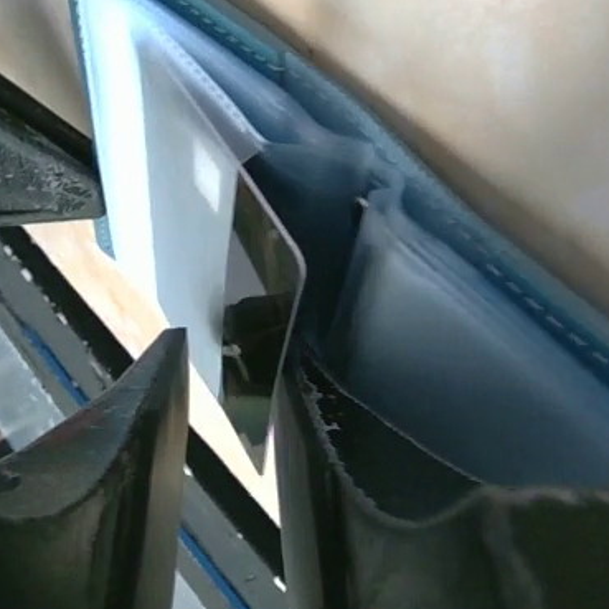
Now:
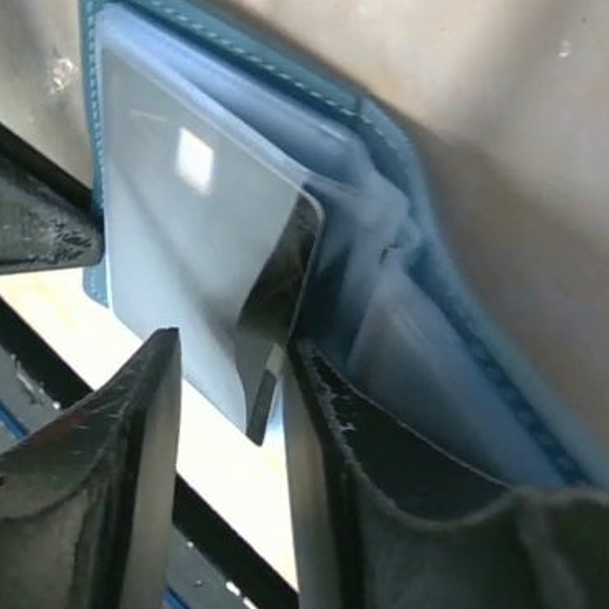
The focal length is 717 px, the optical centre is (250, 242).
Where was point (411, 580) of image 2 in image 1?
on the gripper
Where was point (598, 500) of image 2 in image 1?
on the gripper
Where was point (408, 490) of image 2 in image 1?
on the gripper
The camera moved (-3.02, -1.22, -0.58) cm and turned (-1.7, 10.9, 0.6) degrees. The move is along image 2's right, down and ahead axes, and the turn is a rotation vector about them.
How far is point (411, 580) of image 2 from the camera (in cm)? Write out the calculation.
Match in image 1: it moves with the camera, so can't triangulate
Depth ~ 4.8 cm
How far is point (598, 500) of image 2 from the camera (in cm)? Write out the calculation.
Match in image 1: it moves with the camera, so can't triangulate
Depth ~ 3.3 cm
